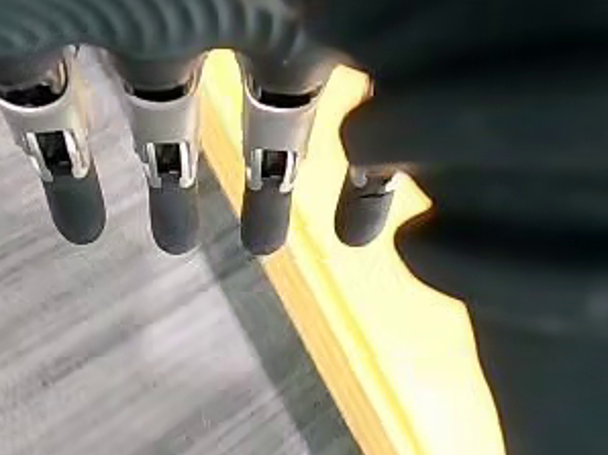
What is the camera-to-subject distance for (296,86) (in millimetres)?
129

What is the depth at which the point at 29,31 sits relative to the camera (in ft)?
0.294

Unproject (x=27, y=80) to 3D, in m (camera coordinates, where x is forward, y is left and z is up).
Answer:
(0.120, 0.053, 0.028)

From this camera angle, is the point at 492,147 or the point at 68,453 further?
the point at 68,453

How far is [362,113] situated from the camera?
0.230 ft

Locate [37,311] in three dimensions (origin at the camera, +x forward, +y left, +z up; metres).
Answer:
(0.534, 0.240, -0.073)

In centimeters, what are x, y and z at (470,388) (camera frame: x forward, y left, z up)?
(48.8, -13.0, -12.7)

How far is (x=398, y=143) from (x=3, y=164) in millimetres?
566

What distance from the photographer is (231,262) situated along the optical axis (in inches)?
25.41

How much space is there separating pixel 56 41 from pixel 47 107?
0.139 ft

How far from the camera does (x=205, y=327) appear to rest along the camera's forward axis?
0.612 meters

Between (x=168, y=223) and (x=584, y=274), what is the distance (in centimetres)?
15.7

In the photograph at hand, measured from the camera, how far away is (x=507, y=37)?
2.12 inches

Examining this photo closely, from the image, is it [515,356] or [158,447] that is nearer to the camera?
[515,356]

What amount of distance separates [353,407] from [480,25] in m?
0.455

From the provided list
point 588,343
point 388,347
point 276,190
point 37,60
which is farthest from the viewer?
point 388,347

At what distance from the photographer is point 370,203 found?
15.2 cm

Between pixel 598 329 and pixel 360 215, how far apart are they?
4.24 inches

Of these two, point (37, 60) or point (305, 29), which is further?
point (37, 60)

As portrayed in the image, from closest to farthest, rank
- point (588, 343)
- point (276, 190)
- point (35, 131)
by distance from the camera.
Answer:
point (588, 343), point (35, 131), point (276, 190)

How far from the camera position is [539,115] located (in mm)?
52

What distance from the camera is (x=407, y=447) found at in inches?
17.94

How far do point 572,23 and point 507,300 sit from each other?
0.069 feet
